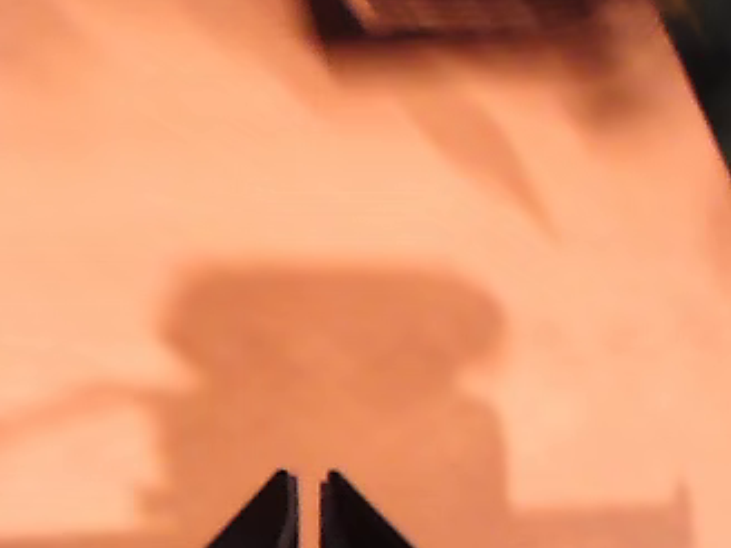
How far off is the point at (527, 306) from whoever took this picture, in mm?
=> 329 millimetres.
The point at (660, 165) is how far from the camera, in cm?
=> 37.3 centimetres.
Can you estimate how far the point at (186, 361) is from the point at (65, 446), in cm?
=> 4.1 centimetres.
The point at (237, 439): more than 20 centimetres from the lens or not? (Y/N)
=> Y.
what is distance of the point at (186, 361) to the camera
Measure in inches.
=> 11.2 inches.
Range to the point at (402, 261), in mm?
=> 321 millimetres.
